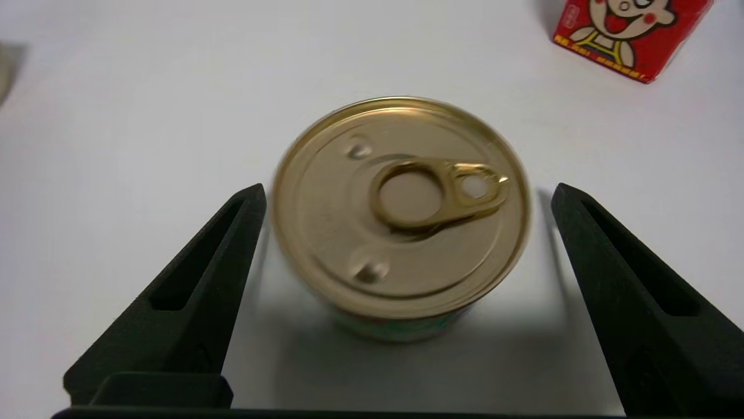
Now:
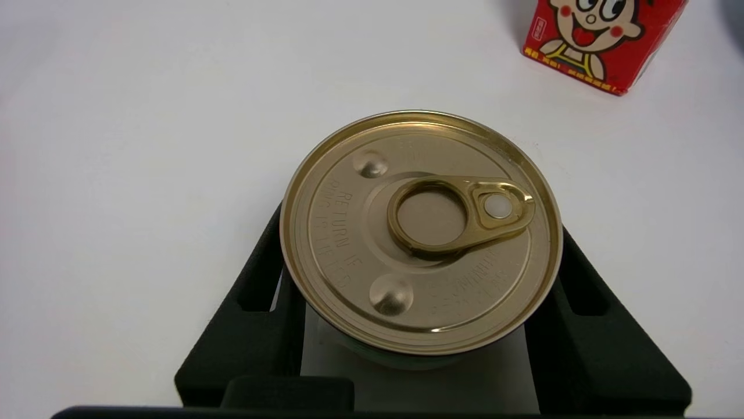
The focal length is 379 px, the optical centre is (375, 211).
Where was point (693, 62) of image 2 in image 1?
[721, 53]
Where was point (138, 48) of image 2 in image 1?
[177, 25]
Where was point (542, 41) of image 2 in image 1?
[573, 28]
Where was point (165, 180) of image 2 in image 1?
[207, 148]
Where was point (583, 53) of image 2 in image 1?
[614, 40]
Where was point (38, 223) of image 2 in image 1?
[87, 184]
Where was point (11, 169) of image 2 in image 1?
[61, 134]
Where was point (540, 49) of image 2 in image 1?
[570, 36]
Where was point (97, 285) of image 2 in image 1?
[145, 243]
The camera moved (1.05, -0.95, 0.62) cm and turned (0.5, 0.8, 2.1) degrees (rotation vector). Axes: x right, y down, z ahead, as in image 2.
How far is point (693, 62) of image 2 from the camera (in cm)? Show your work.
Match in image 1: (721, 53)
Lens distortion: small
Corrected for the turn = (721, 53) rotated by (-0.5, -0.8, -2.1) degrees = (704, 47)
Parallax in y = 47 - 62 = -15 px
Pixels from centre = 47 - 211 = -164 px
Depth = (focal length · move down - pixels from centre · move ahead) / parallax = (379 · (-0.95) - (-164) · 0.62) / (-15) = (-360.05 - (-101.68)) / (-15) = -258.37 / (-15) = 17.2 cm
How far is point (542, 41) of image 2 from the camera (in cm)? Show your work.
Match in image 1: (573, 28)
Lens distortion: small
Corrected for the turn = (573, 28) rotated by (-0.5, -0.8, -2.1) degrees = (559, 26)
Parallax in x = 559 - 542 = 17 px
Pixels from centre = 559 - 375 = 184 px
Depth = (focal length · move right - pixels from centre · move ahead) / parallax = (379 · 1.05 - 184 · 0.62) / 17 = (397.95 - 114.08) / 17 = 283.87 / 17 = 16.7 cm
